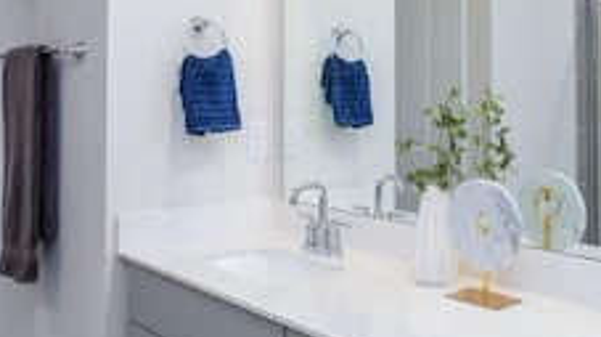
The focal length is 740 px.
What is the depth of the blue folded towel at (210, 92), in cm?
226.4
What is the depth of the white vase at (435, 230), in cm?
185.4
